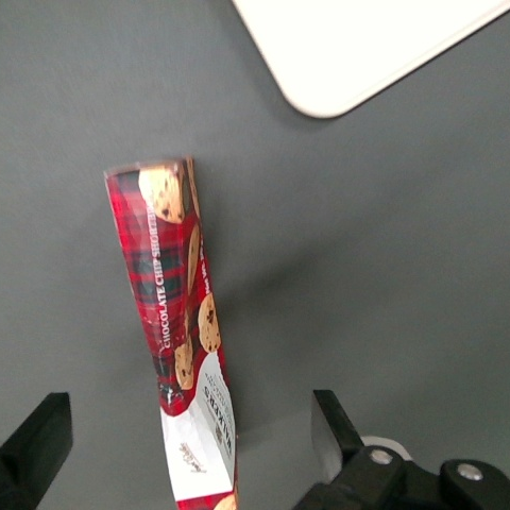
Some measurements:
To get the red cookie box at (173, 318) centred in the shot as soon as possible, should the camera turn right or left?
left

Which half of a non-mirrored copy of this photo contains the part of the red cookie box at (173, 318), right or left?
left

